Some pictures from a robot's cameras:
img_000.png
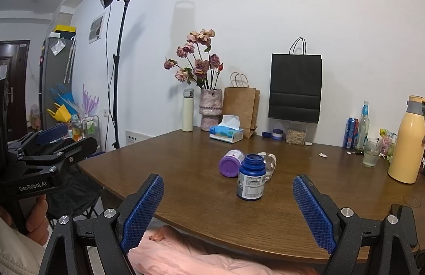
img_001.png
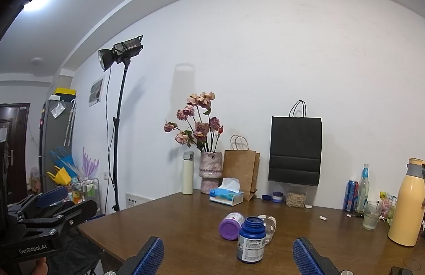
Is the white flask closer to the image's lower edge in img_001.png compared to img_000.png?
yes
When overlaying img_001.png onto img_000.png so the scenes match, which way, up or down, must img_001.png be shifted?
up
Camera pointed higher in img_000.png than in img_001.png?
no
